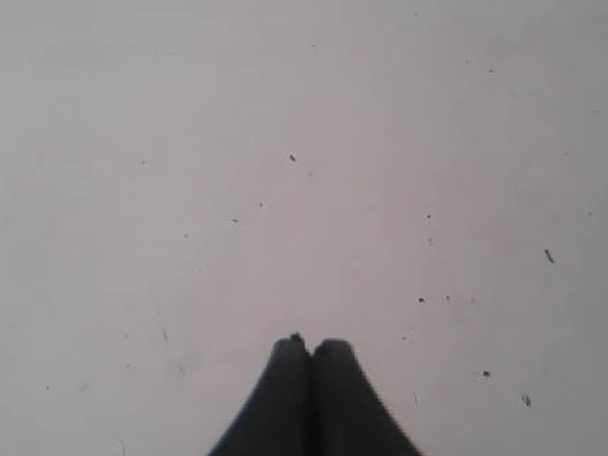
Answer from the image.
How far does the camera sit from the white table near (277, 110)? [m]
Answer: 0.387 m
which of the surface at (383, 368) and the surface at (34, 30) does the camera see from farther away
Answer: the surface at (34, 30)
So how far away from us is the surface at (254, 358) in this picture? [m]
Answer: 0.275 m
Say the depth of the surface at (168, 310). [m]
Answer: 0.291 m
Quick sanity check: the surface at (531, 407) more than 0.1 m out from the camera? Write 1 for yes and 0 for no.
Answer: 1
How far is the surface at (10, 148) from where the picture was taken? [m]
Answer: 0.363 m
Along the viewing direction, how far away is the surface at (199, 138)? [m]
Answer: 0.369 m
